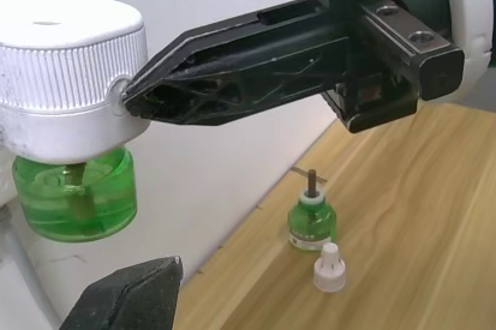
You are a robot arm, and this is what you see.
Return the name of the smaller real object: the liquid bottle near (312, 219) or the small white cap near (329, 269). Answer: The small white cap.
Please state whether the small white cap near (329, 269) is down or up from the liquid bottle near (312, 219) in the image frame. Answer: Down.
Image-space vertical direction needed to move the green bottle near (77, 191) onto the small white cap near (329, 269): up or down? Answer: Down.
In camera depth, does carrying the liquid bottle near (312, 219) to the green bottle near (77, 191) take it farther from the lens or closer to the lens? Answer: Closer.
